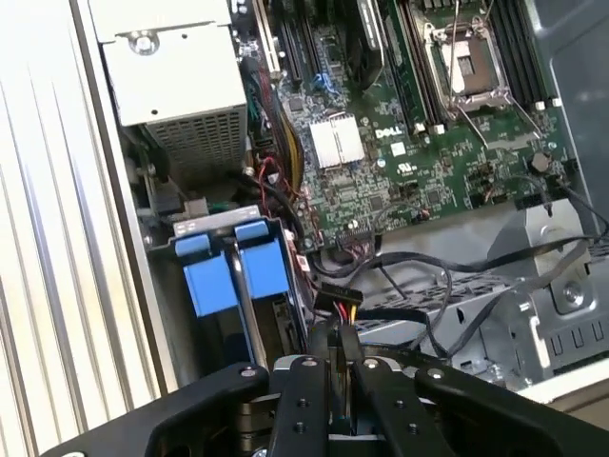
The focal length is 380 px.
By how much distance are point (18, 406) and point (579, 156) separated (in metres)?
0.581

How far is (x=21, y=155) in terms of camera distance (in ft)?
1.084

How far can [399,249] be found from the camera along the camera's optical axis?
0.368 metres

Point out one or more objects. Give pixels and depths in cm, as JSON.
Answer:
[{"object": "disk", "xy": [211, 286], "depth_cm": 19.2}]

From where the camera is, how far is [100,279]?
334 millimetres

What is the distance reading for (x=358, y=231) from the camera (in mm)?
350

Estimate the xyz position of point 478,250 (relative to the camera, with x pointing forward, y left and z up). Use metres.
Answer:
(0.382, -0.176, -0.018)

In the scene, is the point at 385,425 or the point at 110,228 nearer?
the point at 385,425

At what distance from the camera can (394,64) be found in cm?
36.1

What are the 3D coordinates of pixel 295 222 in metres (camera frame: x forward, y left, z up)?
(0.269, 0.007, 0.008)

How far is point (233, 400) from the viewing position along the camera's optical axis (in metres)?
0.099

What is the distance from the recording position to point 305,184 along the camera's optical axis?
34.6cm

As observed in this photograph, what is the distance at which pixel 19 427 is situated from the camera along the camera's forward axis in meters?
0.314

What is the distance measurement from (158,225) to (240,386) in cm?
13.8

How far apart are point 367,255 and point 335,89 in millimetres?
160

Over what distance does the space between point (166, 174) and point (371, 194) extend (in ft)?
0.647

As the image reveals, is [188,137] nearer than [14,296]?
Yes

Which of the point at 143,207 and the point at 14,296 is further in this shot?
the point at 14,296
